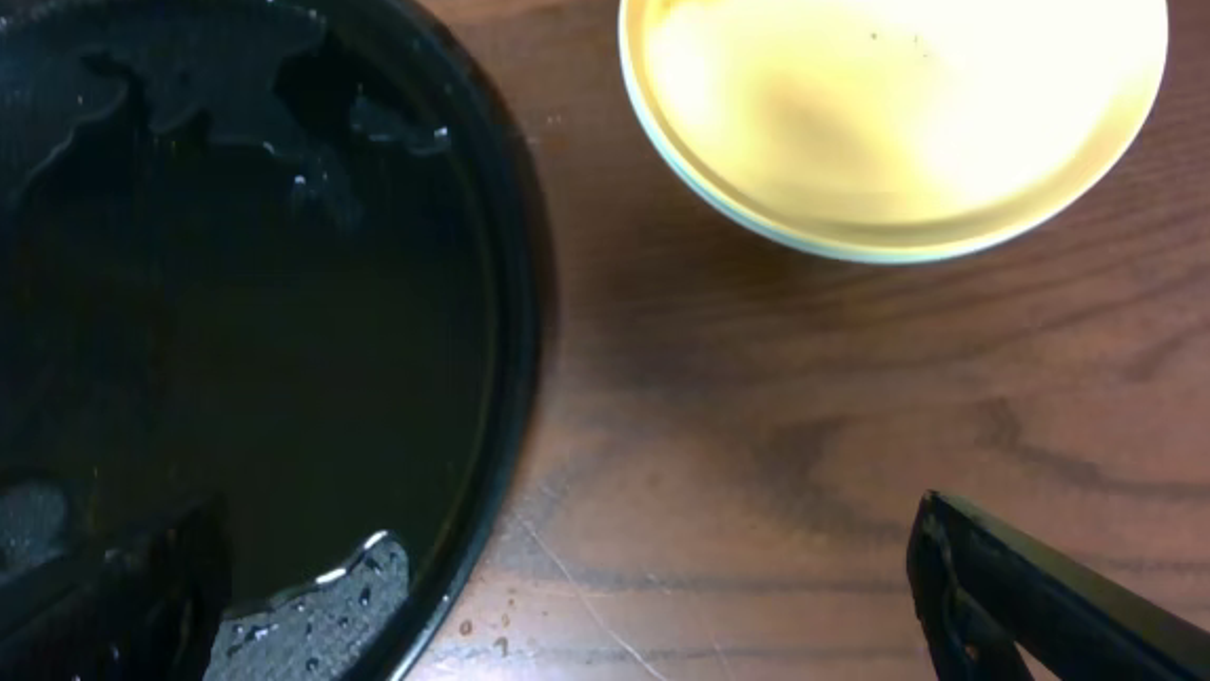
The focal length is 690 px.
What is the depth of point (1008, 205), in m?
0.233
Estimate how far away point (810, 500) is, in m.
0.231
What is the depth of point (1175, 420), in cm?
22.7
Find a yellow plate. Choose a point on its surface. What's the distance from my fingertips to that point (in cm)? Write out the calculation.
Where the fingertips would meet: at (561, 550), depth ≈ 9.5 cm
Yellow plate: at (894, 72), depth ≈ 25.6 cm
Ahead = object depth − fingertip depth = 25.6 − 9.5 = 16.1 cm
Right of the fingertips ≈ 12.5 cm
Down from the fingertips ≈ -12.0 cm
Total distance = √(ahead² + right² + down²) = √(16.1² + 12.5² + (-12.0)²) = 23.7 cm
